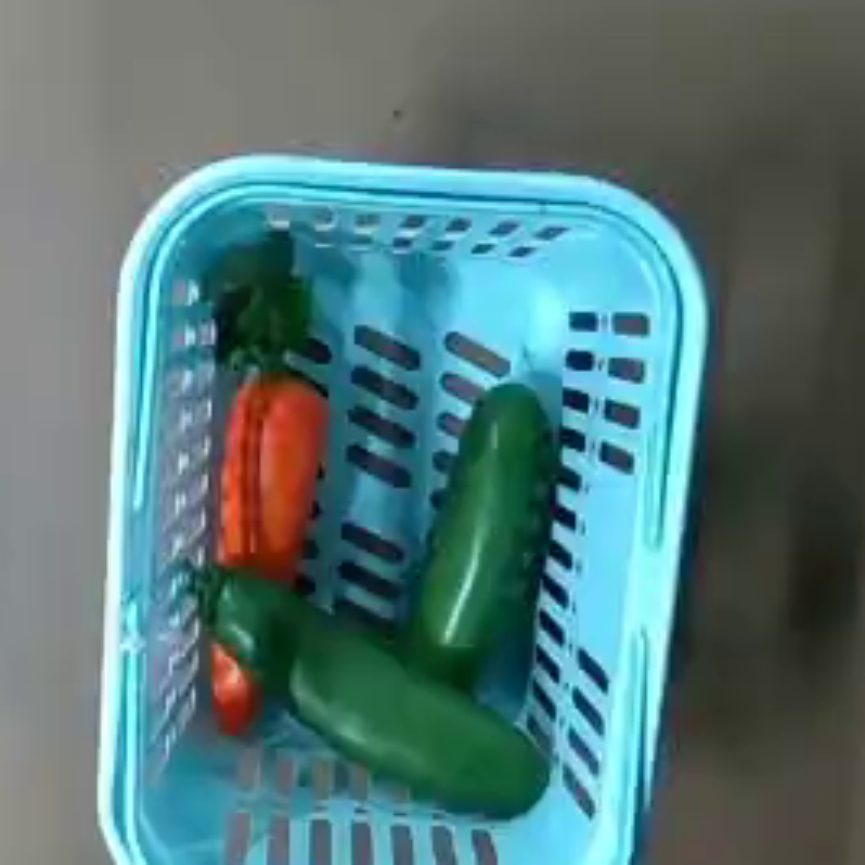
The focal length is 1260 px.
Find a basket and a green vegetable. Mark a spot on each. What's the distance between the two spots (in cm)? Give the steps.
Basket: pixel (460, 281), depth ≈ 56.6 cm
Green vegetable: pixel (395, 720), depth ≈ 52.6 cm
Gap across the image ≈ 19.4 cm
Depth gap = 56.6 - 52.6 = 4.0 cm
Straight-line distance = √(gap across the image² + depth gap²) = √(19.4² + 4.0²) = 19.8 cm
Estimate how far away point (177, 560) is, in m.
0.507
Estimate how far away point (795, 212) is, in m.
0.559
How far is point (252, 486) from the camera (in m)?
0.548
